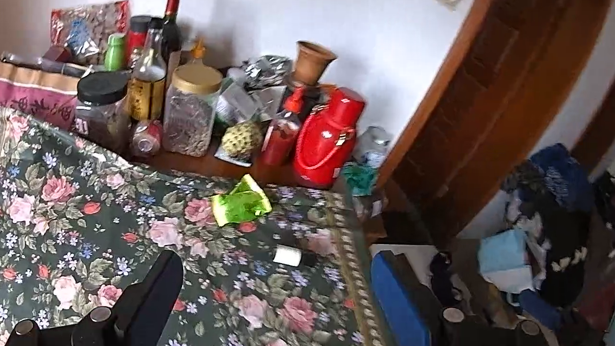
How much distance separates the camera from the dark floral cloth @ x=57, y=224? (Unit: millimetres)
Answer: 349
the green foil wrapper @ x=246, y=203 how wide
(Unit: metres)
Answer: 0.057
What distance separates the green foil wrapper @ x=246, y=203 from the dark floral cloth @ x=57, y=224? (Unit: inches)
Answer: 12.3
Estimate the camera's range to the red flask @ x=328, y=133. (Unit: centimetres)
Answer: 51.2
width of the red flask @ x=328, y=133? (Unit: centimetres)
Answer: 10.1
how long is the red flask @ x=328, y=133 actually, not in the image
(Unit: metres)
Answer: 0.199
